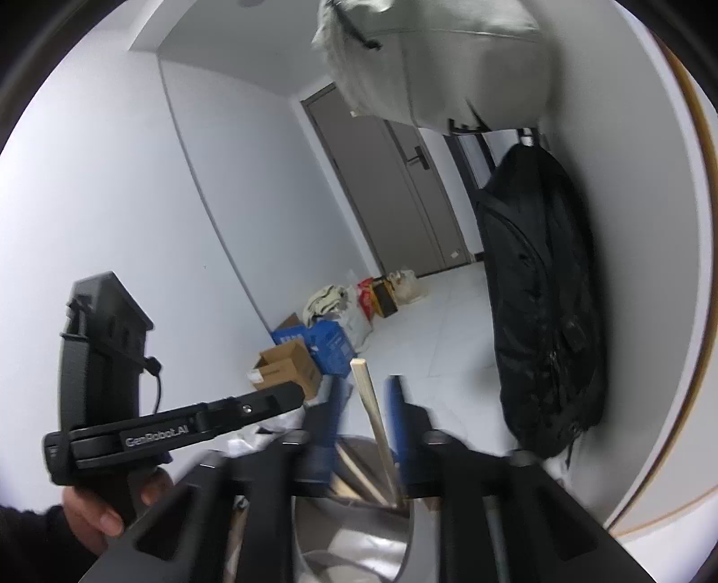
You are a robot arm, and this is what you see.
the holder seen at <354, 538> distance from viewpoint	18.1 centimeters
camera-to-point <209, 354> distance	105.2 centimeters
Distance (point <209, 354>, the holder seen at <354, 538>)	110.0 centimeters
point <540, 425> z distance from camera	30.5 centimeters
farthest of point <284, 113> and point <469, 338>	point <284, 113>
